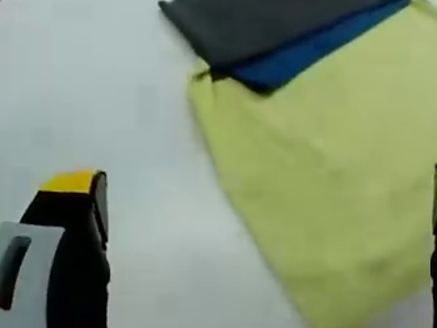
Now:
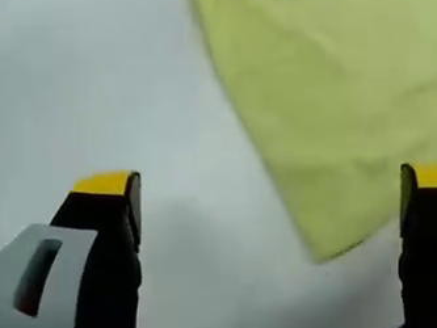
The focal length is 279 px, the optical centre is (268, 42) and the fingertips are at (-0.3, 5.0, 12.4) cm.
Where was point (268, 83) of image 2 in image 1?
[270, 194]
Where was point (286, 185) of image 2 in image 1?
[292, 284]
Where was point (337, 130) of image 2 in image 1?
[339, 234]
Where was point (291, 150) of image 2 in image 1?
[295, 254]
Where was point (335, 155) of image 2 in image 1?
[336, 256]
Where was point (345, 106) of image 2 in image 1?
[345, 211]
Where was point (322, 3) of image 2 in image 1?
[320, 105]
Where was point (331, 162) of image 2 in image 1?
[334, 266]
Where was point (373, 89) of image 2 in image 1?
[371, 191]
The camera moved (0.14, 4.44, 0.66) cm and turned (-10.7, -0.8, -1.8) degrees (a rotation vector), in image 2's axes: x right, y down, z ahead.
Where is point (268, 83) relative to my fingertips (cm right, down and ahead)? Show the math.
Same point in image 1: (270, 194)
Lens distortion: too large to triangulate
Estimated depth ≈ 18.5 cm
Right of the camera = (x - centre x) * depth / focal length = (268 - 268) * 18.5 / 279 = 0.0 cm
Down from the camera = (y - centre y) * depth / focal length = (83 - 42) * 18.5 / 279 = 2.7 cm
Offset = (right, down, depth) - fingertips = (0.0, 2.7, 18.5) - (-0.3, 5.0, 12.4) = (0.3, -2.3, 6.1) cm
If I closed now, would that point be between the fingertips? no
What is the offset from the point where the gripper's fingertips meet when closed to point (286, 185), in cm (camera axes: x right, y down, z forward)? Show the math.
Same point in image 1: (292, 284)
Lens distortion: too large to triangulate
Estimated depth ≈ 14.3 cm
Right of the camera ≈ 1.0 cm
Down from the camera ≈ 8.1 cm
Offset = (right, down, depth) - fingertips = (1.0, 8.1, 14.3) - (-0.3, 5.0, 12.4) = (1.3, 3.1, 1.9) cm
If I closed now, would that point be between the fingertips? no
